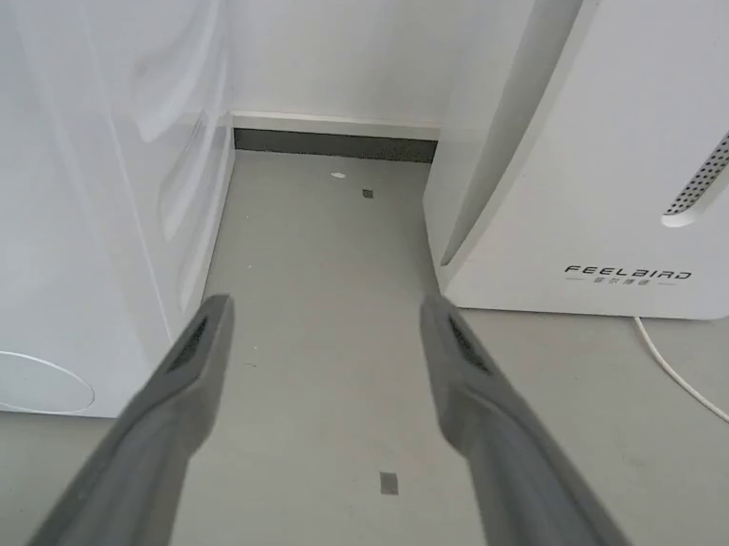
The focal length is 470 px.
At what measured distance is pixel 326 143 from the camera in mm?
816

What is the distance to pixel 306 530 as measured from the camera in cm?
41.4

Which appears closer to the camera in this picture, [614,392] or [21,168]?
[21,168]

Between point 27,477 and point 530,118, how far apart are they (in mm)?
568

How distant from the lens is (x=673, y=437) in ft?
1.771

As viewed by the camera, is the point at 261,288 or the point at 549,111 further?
the point at 261,288

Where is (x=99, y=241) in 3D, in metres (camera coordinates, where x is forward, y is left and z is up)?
(0.258, 0.152, 0.019)

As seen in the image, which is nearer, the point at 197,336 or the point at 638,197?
the point at 197,336

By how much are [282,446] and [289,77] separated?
548 millimetres

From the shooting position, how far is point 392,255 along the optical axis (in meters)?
0.676

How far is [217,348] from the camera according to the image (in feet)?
0.311

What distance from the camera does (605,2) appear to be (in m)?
0.332

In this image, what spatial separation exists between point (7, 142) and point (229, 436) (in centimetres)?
34.3

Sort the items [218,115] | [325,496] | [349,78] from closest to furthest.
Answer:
[325,496], [218,115], [349,78]

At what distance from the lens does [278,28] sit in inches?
26.48

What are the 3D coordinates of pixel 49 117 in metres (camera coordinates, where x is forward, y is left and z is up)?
(0.200, 0.143, 0.071)

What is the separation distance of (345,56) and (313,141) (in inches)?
6.11

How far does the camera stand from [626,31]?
34.6cm

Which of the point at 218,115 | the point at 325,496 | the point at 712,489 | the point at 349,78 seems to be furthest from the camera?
the point at 349,78

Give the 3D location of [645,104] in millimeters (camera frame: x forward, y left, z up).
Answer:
(390, -220, 133)

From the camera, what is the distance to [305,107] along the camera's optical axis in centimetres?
76.8

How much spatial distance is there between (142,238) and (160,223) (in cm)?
5.1

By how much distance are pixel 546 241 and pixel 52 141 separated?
452mm
